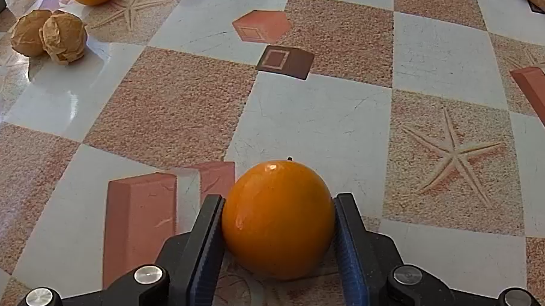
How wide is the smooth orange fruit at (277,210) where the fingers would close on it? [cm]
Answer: 3.2 cm
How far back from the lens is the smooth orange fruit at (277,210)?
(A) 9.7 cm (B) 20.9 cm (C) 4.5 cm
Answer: A
